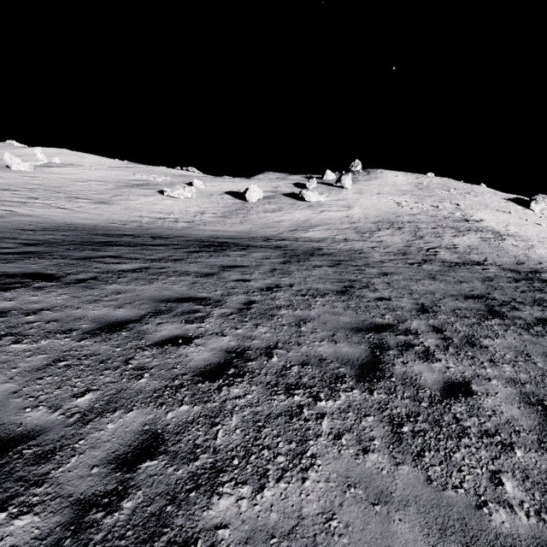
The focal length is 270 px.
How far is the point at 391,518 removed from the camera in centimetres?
203

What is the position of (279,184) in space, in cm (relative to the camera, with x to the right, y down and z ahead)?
(107, -1488, 4556)

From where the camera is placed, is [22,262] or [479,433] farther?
[22,262]

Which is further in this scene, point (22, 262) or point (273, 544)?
point (22, 262)

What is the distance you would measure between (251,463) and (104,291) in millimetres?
5362

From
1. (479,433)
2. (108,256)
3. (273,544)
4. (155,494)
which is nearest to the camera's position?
(273,544)

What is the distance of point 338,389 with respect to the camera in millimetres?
3498

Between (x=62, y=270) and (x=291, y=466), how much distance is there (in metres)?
7.81

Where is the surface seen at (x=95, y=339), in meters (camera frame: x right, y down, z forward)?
(-2.64, 0.98, 4.05)

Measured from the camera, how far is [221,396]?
10.3ft

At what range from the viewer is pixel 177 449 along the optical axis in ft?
7.90

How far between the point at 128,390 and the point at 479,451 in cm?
374

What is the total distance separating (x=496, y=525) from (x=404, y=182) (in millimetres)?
66403

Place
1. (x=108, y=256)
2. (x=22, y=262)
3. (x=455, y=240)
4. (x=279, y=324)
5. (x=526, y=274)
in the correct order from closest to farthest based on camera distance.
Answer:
(x=279, y=324), (x=22, y=262), (x=108, y=256), (x=526, y=274), (x=455, y=240)

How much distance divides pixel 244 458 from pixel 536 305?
424 inches

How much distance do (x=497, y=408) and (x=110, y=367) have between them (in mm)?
4898

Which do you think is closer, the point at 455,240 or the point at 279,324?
the point at 279,324

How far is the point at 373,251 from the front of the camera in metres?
17.8

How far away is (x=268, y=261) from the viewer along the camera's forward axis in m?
11.8

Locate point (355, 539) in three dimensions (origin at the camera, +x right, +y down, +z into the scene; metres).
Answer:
(0.56, 1.82, 1.87)

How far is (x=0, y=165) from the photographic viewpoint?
39312 millimetres

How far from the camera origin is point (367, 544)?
1.85 m

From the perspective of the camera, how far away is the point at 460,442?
9.32ft
